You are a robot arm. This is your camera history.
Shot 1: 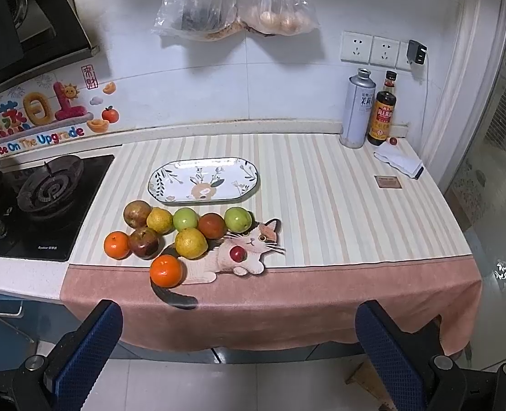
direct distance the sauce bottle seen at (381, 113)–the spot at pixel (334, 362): 1025 mm.
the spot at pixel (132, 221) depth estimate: 583 mm.
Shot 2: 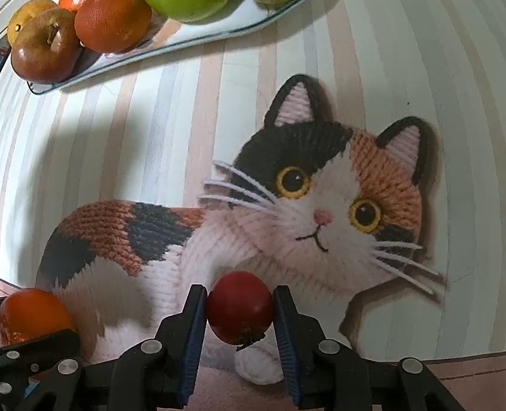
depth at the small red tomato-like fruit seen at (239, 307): 102 mm.
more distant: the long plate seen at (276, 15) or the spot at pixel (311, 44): The spot at pixel (311, 44).
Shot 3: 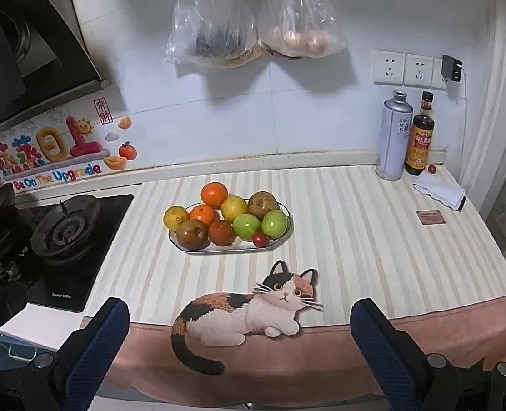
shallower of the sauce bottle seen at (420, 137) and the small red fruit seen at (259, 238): The small red fruit.
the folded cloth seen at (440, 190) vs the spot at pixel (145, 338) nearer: The spot at pixel (145, 338).
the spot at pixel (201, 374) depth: 405 mm.
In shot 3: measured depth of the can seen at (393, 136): 633 mm.
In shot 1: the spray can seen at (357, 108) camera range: 718 mm.
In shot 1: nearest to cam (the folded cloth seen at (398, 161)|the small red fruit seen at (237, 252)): The small red fruit.
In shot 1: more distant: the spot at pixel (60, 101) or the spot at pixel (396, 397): The spot at pixel (60, 101).
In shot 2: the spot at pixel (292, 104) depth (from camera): 144 mm.
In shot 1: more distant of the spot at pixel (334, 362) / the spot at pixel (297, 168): The spot at pixel (334, 362).
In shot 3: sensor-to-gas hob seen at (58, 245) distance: 636 mm.
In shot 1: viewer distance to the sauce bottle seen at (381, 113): 744 mm.
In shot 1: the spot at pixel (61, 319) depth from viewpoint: 606 mm.
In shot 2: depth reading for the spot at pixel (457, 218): 115 mm.
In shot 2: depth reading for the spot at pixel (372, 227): 125 mm.
